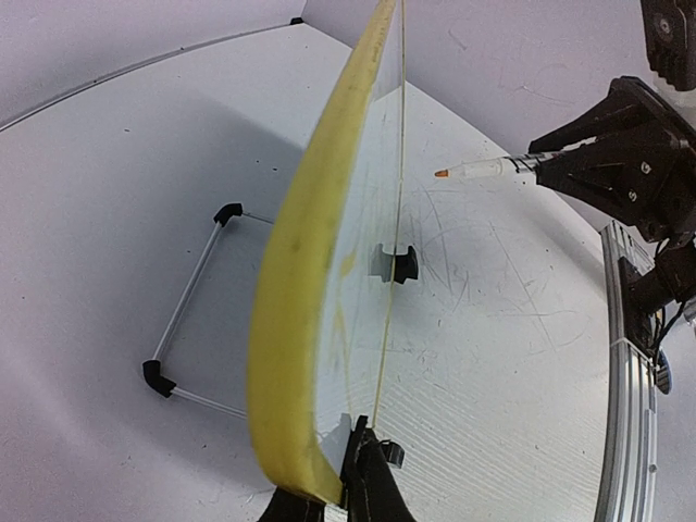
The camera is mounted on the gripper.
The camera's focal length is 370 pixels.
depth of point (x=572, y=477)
Its depth is about 10.4 inches.
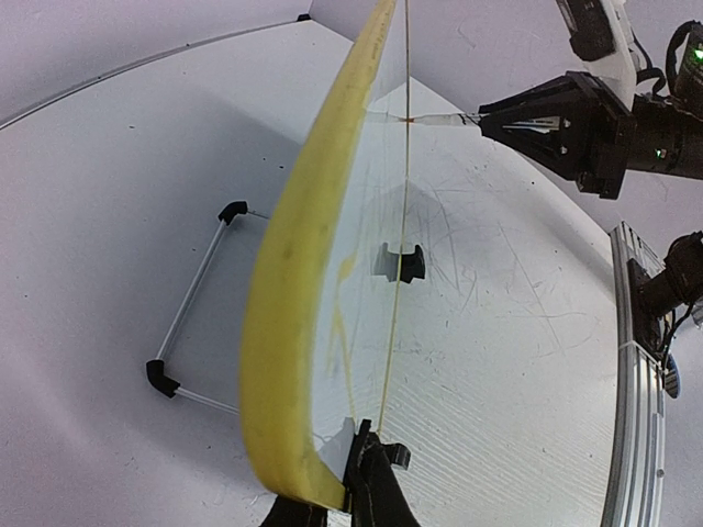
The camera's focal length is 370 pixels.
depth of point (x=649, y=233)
Its depth is about 22.1 inches.
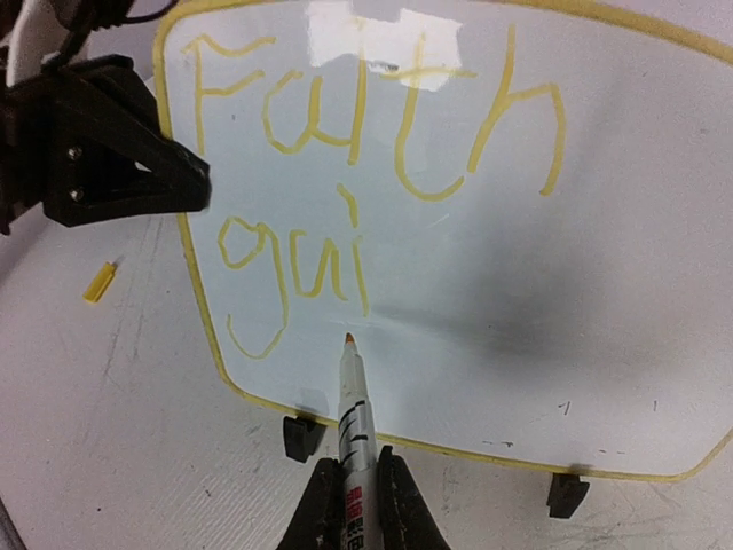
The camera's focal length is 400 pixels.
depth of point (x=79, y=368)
Its depth is about 10.9 inches.
